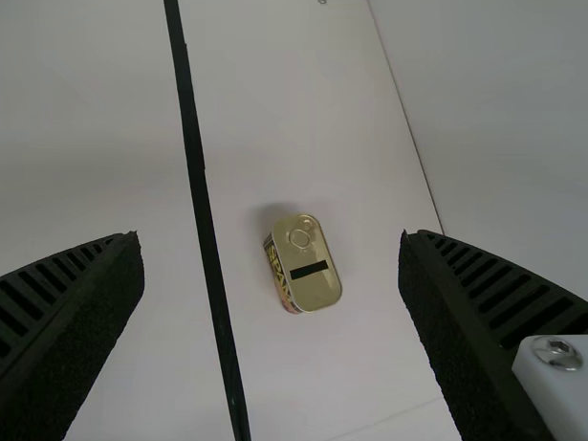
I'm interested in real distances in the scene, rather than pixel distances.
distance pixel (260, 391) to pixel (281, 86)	37.5 centimeters.
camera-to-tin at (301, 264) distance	38.8 centimeters.
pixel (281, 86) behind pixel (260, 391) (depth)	12.3 centimeters.
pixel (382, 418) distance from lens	40.8 centimeters.
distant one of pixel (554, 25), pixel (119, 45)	Pixel (119, 45).
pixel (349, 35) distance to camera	57.1 centimeters.
